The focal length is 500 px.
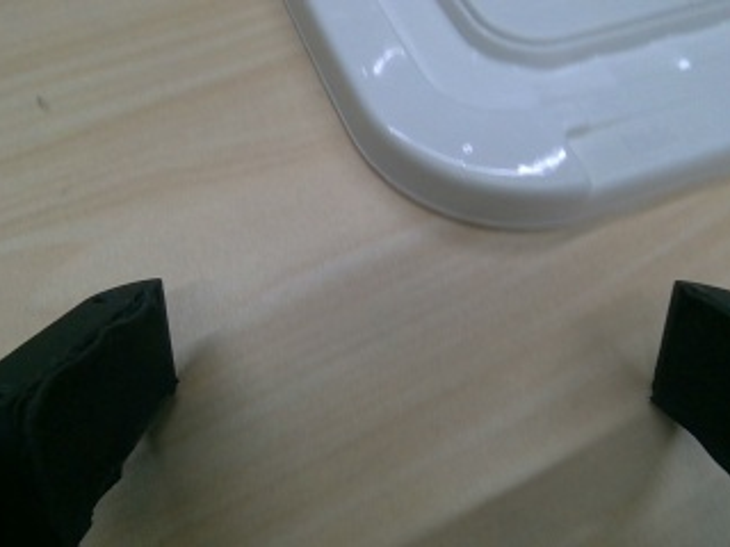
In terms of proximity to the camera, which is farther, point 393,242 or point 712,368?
point 393,242

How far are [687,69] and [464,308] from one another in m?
0.082

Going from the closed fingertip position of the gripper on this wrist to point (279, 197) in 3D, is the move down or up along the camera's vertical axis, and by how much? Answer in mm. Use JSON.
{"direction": "up", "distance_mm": 25}

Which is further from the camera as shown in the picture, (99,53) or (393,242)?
(99,53)

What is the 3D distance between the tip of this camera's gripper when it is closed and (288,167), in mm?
44

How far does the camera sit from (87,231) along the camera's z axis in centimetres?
11.2

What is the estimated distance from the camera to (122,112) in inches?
4.96

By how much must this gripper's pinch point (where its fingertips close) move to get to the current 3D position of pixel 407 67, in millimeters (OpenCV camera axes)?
(-1, -55, 0)

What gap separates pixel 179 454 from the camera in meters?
0.092

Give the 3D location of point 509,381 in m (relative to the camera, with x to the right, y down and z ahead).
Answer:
(0.029, 0.021, 0.097)

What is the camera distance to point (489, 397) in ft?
0.314

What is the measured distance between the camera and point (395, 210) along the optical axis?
11.3 centimetres

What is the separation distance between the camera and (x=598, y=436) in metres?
0.093

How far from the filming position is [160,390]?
85 mm

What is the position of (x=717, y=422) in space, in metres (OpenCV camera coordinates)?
(0.053, 0.022, 0.073)

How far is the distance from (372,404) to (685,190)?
89 millimetres

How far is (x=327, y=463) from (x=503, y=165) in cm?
6.9

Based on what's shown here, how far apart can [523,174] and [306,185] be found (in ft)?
0.159

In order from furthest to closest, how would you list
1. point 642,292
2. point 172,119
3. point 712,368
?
point 172,119 > point 642,292 > point 712,368

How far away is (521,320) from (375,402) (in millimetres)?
35

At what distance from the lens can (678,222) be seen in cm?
11.1

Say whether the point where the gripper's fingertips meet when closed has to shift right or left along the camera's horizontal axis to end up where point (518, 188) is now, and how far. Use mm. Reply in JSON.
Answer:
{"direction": "right", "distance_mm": 21}

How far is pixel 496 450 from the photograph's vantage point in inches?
3.62

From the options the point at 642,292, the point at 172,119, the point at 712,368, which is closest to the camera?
the point at 712,368

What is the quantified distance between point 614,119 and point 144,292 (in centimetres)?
10.3

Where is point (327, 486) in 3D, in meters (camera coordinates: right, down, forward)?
(-0.007, 0.039, 0.090)
